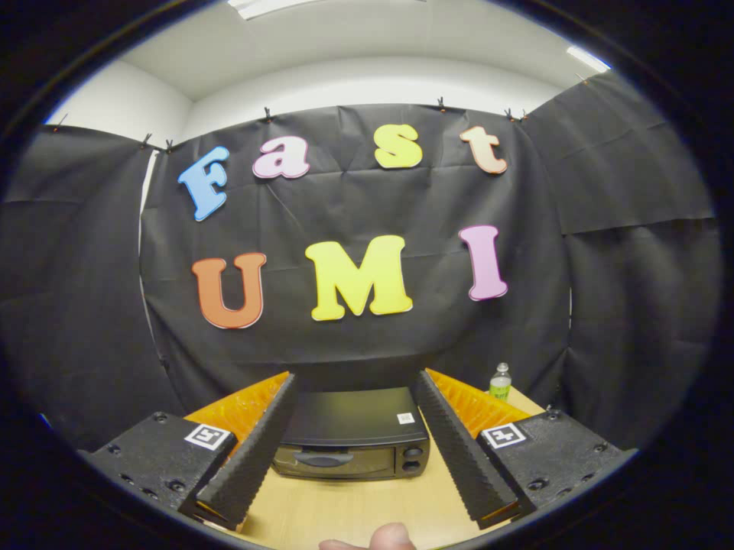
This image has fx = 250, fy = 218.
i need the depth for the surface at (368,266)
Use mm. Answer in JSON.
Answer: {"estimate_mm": 855}
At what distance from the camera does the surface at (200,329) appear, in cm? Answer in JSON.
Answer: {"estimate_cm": 75.5}
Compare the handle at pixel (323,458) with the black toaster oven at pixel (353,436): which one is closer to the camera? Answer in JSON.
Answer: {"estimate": "handle"}
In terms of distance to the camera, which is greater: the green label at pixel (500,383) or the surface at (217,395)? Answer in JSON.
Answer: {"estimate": "surface at (217,395)"}
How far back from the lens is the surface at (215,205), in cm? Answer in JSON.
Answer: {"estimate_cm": 82.5}
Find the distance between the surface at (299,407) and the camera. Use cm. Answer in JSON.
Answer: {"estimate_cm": 47.9}
